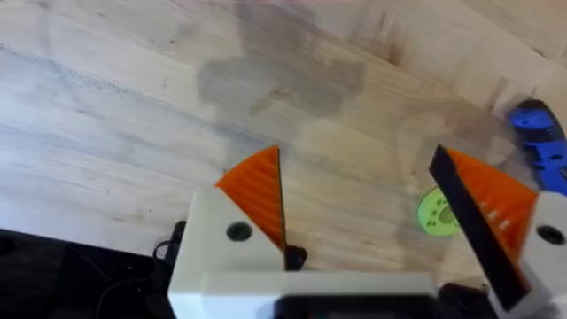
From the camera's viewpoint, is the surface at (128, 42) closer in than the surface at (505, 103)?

Yes

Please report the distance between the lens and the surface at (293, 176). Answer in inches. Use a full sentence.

Relative to the camera, the surface at (293, 176) sits at a depth of 16.8 in.

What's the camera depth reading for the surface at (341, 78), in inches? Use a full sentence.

The image puts the surface at (341, 78) at a depth of 15.2 in.

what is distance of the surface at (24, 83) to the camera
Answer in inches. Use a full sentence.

From where the picture was taken, the surface at (24, 83) is about 13.0 in away.

